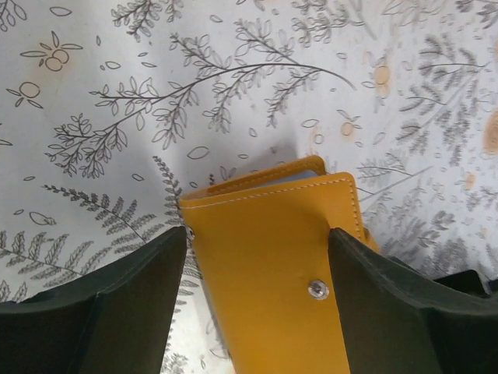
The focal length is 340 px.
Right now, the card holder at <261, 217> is 1.0 centimeters from the gripper tips.
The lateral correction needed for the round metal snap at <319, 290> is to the right.
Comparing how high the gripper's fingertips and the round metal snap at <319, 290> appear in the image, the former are higher.
